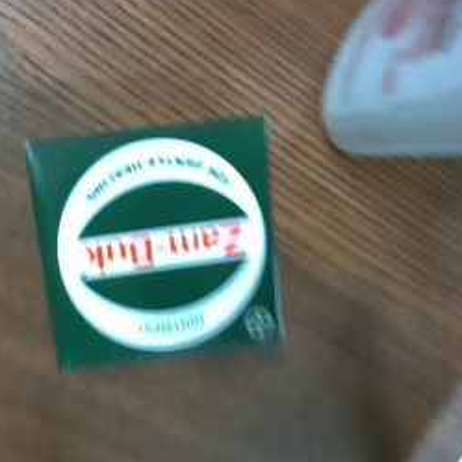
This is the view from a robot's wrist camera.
Q: Grasp planning: width of the green Zam-Buk box?
1) 3 cm
2) 6 cm
A: 2)
